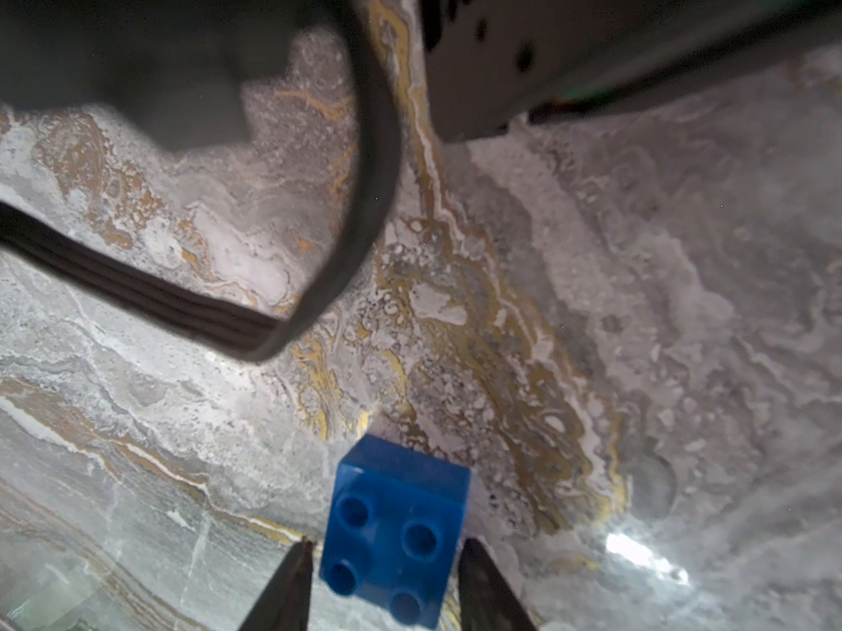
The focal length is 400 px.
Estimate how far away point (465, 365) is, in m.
0.105
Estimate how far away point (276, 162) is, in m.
0.115
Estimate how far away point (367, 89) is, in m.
0.105
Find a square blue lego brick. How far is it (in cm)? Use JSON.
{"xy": [397, 514], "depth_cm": 9.2}
